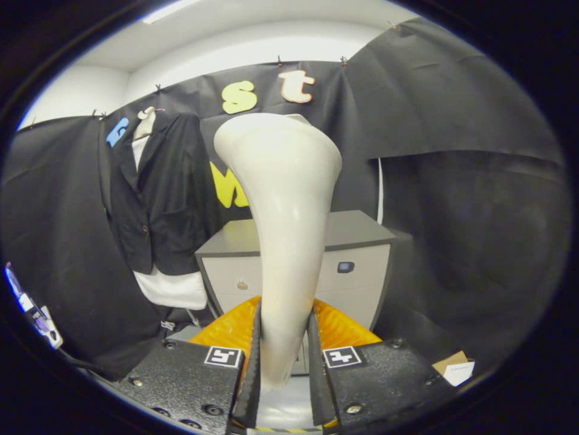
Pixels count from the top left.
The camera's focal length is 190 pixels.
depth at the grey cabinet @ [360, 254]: 457 mm
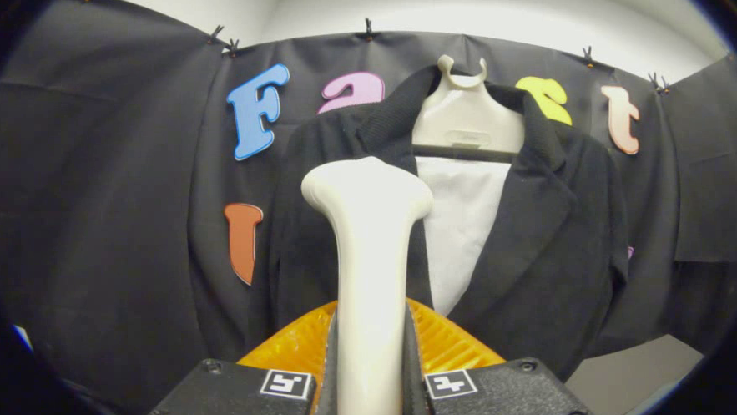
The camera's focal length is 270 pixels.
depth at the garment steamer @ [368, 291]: 118 mm
